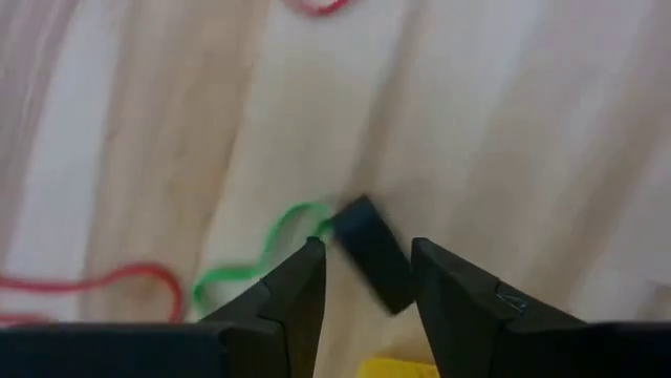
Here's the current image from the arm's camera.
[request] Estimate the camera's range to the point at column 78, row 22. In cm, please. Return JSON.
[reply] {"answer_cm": 10.5}
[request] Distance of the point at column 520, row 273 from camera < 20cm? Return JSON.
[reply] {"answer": true}
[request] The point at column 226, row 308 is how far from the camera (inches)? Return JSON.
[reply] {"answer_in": 2.5}
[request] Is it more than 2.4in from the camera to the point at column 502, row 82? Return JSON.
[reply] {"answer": true}
